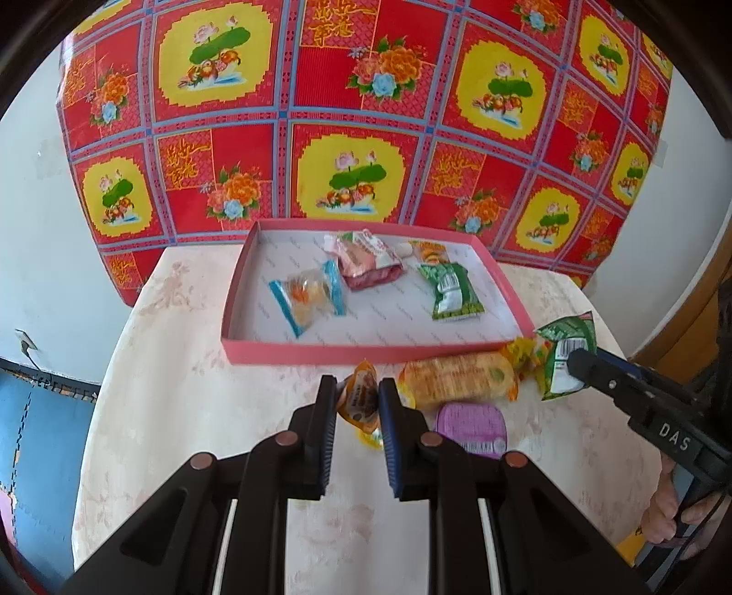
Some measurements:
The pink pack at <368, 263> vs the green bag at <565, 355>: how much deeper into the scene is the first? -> 0.119 meters.
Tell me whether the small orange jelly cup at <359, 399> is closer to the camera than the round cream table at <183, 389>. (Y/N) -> Y.
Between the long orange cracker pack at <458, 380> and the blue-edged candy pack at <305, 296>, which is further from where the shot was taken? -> The blue-edged candy pack.
